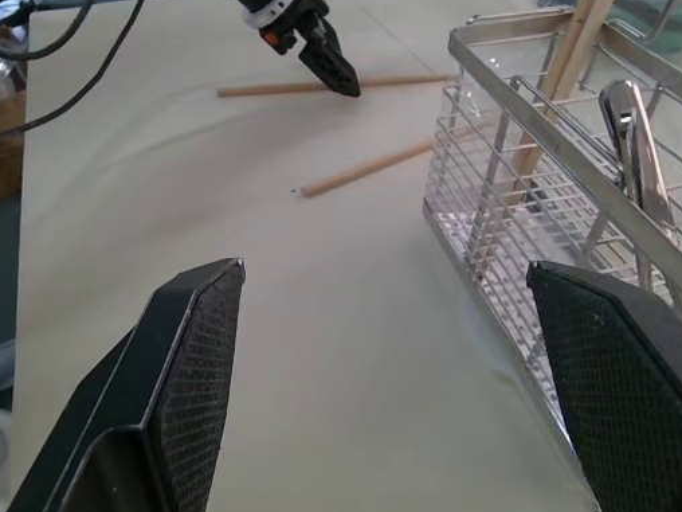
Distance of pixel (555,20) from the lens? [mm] 283 millimeters
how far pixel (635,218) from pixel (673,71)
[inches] 3.9 inches
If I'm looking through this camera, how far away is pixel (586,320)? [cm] 8.2 centimeters
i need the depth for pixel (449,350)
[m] 0.304 meters
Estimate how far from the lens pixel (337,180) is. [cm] 40.5 centimeters
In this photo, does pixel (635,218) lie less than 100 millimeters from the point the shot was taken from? no
